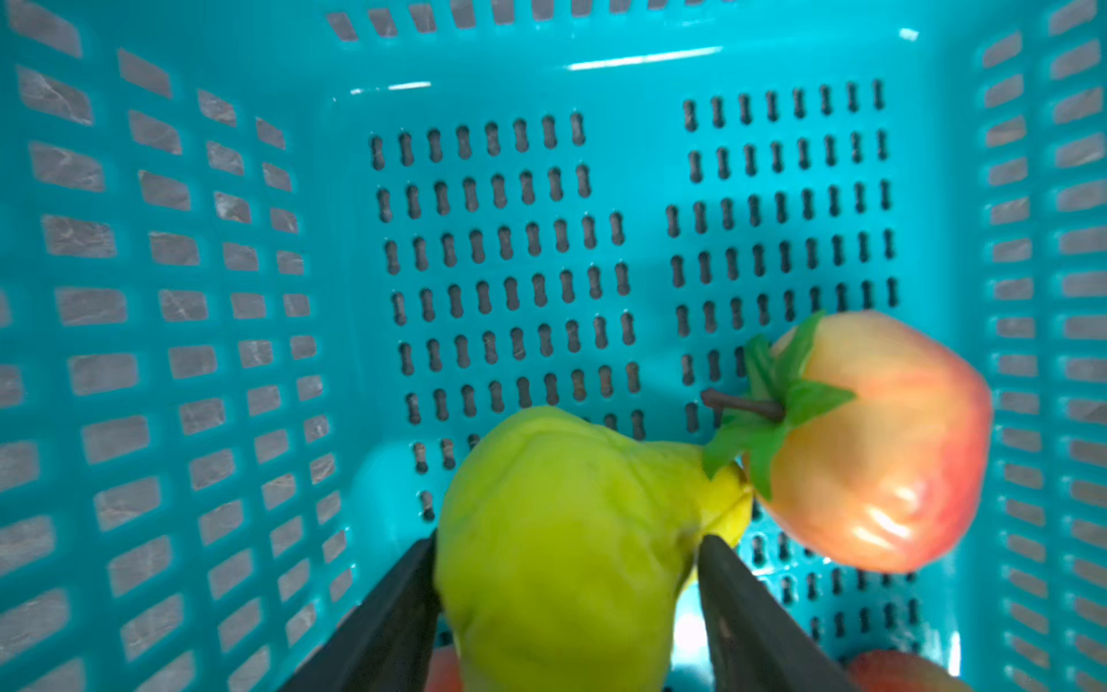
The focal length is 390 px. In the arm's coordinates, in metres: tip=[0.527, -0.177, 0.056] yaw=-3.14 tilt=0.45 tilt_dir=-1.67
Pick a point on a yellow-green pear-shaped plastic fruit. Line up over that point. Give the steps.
Yellow-green pear-shaped plastic fruit: at (575, 515)
Going straight down, the gripper lands at: (556, 566)
Error right in the picture ≈ 0.002 m
Error up in the picture ≈ 0.021 m
Picture right, in the arm's axes = (cos(yaw), sin(yaw)) = (cos(-3.14), sin(-3.14)) = (-1.000, -0.002)
Picture up, in the arm's axes = (-sin(yaw), cos(yaw)) = (0.002, -1.000)
Move = error right × picture right + error up × picture up = 0.002 × (-1.000, -0.002) + 0.021 × (0.002, -1.000) = (-0.002, -0.021) m
New position = tip + move = (0.527, -0.177) + (-0.002, -0.021) = (0.525, -0.198) m
Distance to move = √((-0.002)² + (-0.021)²) = 0.021 m
Lined up already (within 0.02 m)? 0.021 ≥ 0.02, so no
